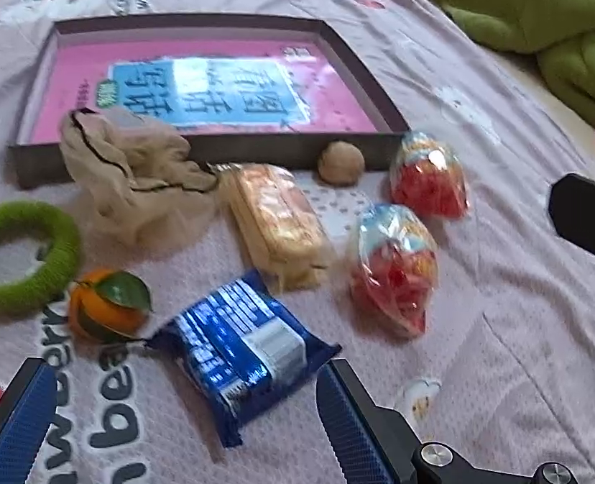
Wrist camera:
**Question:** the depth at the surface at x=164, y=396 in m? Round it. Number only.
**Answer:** 0.18

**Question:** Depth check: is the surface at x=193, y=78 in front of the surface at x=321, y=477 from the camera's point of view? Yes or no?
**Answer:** no

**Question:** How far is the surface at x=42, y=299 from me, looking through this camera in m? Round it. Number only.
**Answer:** 0.20

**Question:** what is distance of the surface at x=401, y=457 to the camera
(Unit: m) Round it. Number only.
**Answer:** 0.08

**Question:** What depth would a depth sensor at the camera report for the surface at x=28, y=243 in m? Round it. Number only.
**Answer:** 0.23

